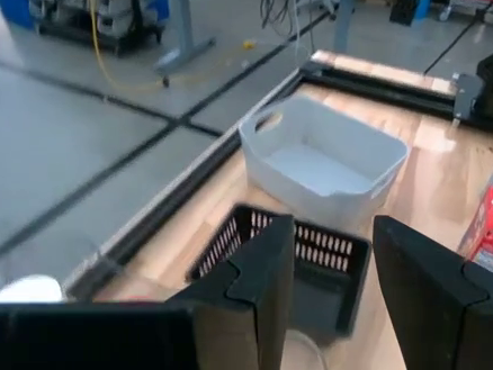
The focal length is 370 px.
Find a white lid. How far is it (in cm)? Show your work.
Pixel: (35, 289)
Endpoints: (1, 289), (61, 288)
Size in the image = √((61 - 1)² + (289 - 288)²) = 60 px
True size ≈ 4.3 cm
Depth = focal length · true size / size in the image = 370 · 4.3 / 60 = 26.5 cm
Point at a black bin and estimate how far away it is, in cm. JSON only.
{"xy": [333, 252], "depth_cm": 39.4}
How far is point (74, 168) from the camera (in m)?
1.753
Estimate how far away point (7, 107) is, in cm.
210.0
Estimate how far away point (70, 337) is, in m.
0.035
